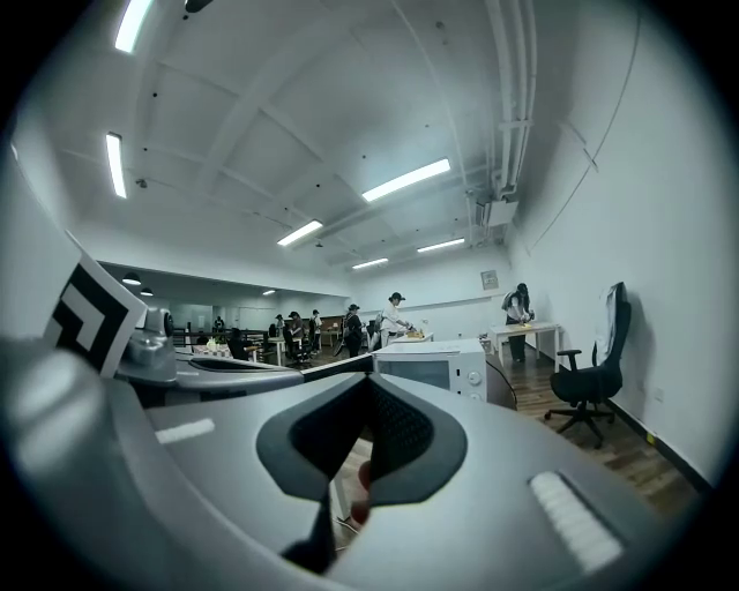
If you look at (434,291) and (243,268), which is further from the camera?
(434,291)

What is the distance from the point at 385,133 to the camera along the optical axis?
200.1cm

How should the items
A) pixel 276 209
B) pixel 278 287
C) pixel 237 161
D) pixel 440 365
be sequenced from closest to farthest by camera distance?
1. pixel 440 365
2. pixel 237 161
3. pixel 276 209
4. pixel 278 287

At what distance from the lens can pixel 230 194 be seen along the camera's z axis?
2.668 metres

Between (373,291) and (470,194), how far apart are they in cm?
403.7

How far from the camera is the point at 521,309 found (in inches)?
103.12

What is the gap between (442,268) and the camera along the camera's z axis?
519.4cm

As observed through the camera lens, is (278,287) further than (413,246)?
No

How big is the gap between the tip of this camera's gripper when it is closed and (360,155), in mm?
3149

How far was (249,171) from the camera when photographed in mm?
2321

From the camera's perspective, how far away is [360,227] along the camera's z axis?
4379 mm

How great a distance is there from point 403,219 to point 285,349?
185.34 inches

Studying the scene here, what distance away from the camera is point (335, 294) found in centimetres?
562.8

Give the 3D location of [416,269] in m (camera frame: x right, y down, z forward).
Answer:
(1.442, -0.661, 5.514)

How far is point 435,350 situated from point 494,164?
3060 mm

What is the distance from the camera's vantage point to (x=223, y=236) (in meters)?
3.110

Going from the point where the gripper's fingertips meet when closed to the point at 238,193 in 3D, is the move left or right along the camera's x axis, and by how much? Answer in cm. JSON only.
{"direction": "left", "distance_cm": 262.9}

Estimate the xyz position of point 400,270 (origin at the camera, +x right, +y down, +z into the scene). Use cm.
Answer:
(94.6, -64.0, 571.4)

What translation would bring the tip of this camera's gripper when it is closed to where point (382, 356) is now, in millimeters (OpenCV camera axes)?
(53, 220, 587)

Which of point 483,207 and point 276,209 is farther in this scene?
point 276,209

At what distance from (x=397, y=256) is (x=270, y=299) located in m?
4.326

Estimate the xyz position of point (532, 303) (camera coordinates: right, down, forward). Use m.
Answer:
(3.519, 0.286, 3.008)

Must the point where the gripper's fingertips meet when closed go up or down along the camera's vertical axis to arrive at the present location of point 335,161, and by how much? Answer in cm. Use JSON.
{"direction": "up", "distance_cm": 215.4}

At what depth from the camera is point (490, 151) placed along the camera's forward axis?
6.088 feet

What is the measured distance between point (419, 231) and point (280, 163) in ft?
12.070

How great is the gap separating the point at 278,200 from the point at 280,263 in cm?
179.4

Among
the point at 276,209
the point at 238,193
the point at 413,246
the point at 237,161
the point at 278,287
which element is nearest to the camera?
the point at 237,161
